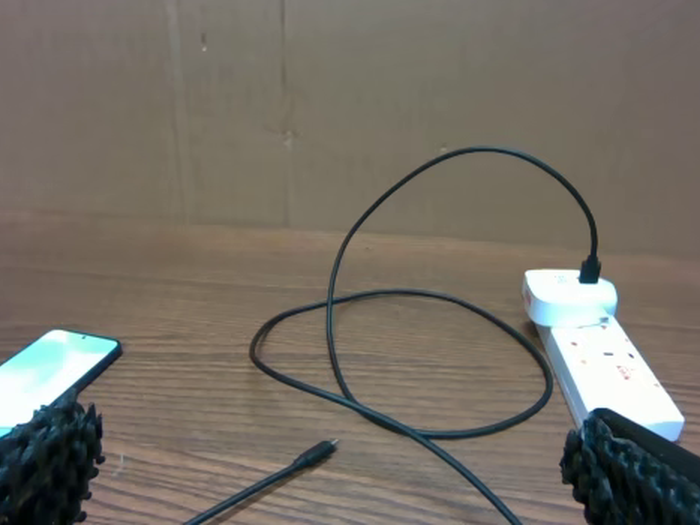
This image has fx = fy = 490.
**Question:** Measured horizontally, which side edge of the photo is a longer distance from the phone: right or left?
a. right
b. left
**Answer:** a.

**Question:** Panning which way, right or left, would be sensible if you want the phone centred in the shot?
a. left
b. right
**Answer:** a.

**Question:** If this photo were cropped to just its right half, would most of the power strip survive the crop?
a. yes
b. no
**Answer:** a.

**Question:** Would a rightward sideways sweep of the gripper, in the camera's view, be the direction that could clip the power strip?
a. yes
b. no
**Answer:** a.

